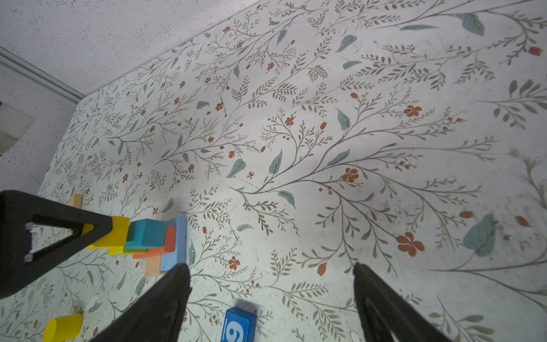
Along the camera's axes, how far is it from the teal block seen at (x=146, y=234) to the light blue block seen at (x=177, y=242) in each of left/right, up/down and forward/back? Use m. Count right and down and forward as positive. [0.021, 0.021, 0.031]
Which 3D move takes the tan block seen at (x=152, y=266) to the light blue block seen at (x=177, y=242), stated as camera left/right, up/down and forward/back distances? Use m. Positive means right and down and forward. [0.034, -0.031, -0.002]
